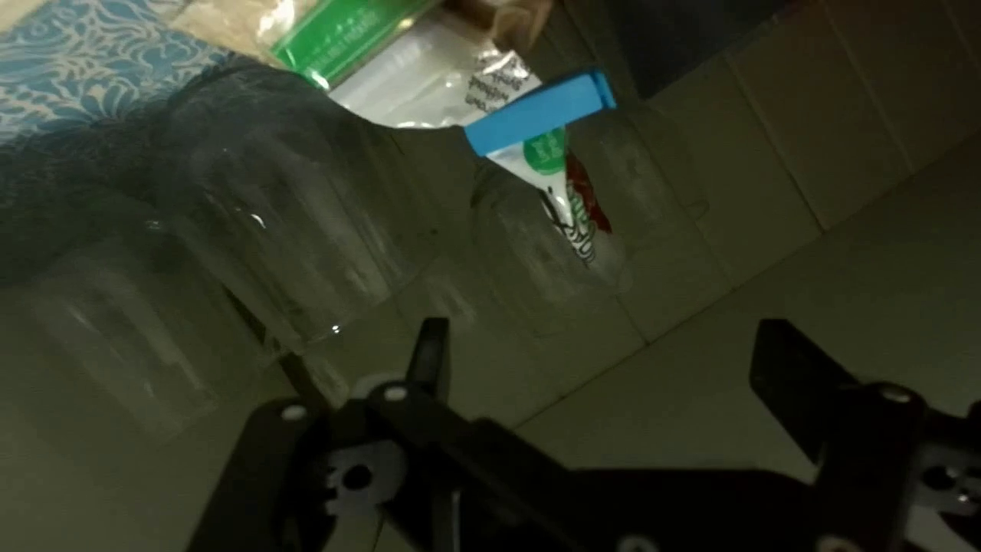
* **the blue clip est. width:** 1.5 cm.
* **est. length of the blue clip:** 5.3 cm.
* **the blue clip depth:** 19.6 cm.
